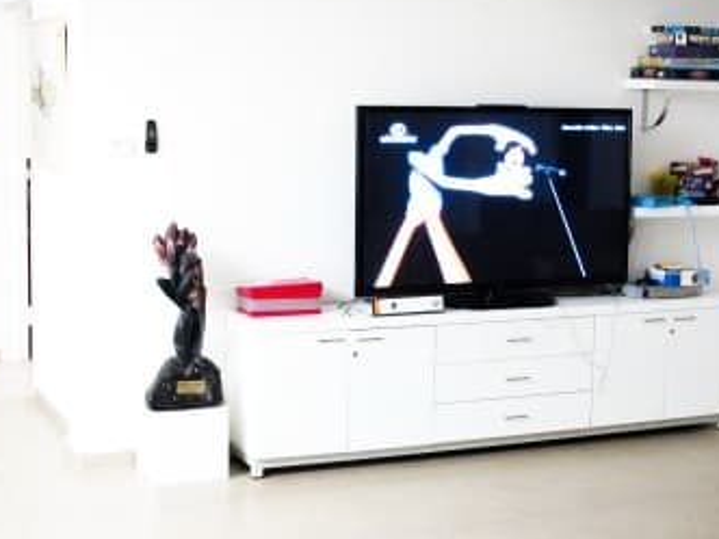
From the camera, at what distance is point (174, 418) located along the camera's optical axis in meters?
5.30

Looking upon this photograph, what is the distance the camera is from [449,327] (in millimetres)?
5686

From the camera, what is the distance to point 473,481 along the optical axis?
5494mm

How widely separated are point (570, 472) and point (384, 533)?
1145 mm

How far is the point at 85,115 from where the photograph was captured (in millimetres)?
5506

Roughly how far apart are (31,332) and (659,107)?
372cm

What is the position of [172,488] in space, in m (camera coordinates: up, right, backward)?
(-0.83, -0.71, -5.31)

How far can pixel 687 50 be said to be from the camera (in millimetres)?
6407

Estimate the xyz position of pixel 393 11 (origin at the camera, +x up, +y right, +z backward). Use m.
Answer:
(1.09, 0.14, -5.92)

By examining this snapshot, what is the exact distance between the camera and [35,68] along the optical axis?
6458 mm

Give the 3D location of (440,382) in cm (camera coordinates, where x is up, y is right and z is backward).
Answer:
(-46, 33, -572)

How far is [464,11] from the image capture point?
607 cm

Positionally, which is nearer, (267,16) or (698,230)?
(267,16)

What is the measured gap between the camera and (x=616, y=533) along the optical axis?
4838 mm

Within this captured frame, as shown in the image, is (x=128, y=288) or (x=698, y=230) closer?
(x=128, y=288)

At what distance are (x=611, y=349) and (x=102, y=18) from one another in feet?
8.34

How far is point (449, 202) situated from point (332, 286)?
2.01 ft

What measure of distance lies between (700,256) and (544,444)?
1.35 m

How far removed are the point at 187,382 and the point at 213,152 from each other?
950mm

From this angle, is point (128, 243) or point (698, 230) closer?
point (128, 243)

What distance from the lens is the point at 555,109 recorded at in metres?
6.02
